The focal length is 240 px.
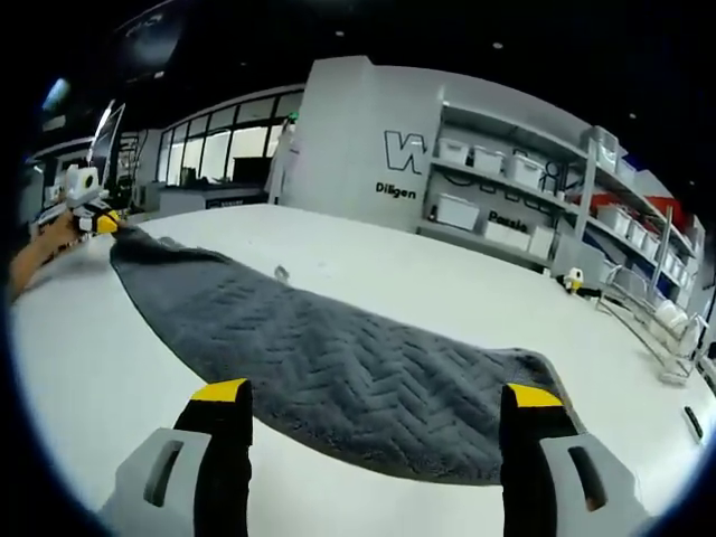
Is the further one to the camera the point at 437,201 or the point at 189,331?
the point at 437,201

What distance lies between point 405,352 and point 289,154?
9.196ft

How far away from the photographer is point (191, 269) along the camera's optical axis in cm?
28.4

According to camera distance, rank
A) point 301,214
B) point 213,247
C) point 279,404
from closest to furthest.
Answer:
point 279,404 < point 213,247 < point 301,214

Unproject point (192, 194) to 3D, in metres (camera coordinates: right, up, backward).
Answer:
(-1.792, 0.857, -1.767)

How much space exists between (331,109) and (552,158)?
260.7cm

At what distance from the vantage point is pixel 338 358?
195 mm

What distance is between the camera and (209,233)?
0.49 m

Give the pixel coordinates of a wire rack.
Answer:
(661, 324)

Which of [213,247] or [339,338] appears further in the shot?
[213,247]

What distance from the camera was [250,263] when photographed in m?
0.37

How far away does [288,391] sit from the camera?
0.15 metres

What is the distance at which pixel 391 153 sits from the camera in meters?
2.38

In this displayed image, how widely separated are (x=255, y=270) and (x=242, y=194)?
96.15 inches

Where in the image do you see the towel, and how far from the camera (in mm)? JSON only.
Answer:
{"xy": [324, 364], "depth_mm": 185}

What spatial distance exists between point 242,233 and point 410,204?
2236 mm

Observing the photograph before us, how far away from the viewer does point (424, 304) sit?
13.93 inches

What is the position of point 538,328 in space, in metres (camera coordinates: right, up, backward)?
(0.297, -0.087, -0.340)

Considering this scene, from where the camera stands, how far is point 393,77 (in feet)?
6.67
